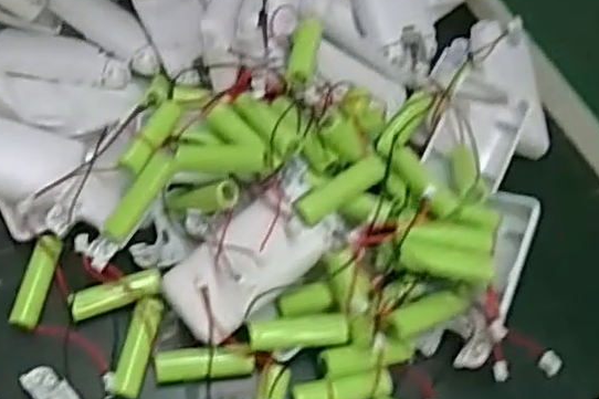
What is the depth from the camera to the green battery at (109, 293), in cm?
37.2
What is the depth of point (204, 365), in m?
0.351
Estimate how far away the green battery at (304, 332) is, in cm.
35.4
